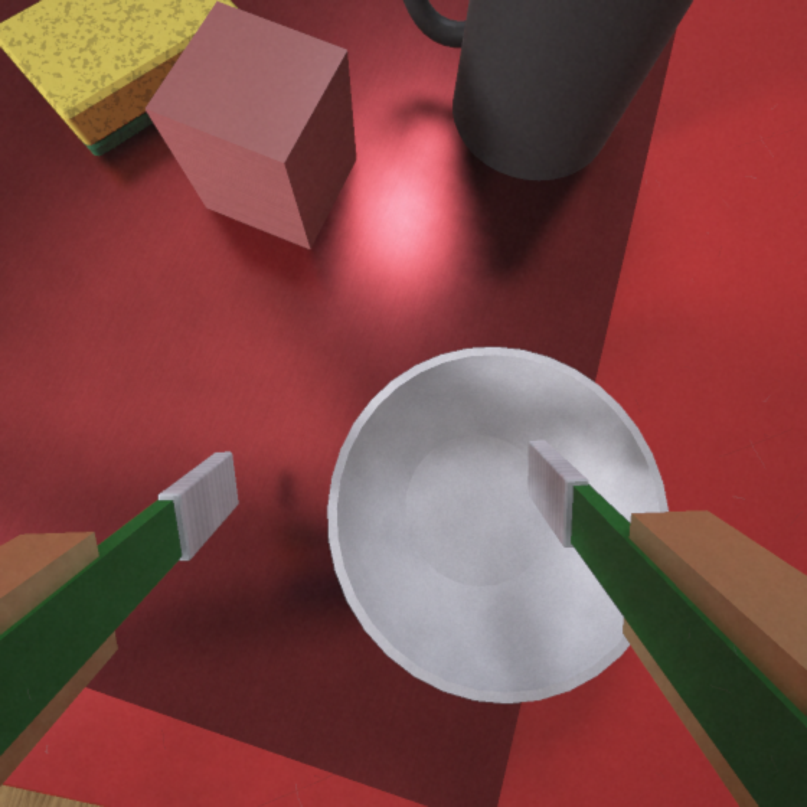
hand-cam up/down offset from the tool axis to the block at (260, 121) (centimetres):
up: 12.0
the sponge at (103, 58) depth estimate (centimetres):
19.9
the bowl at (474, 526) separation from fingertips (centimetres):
6.0
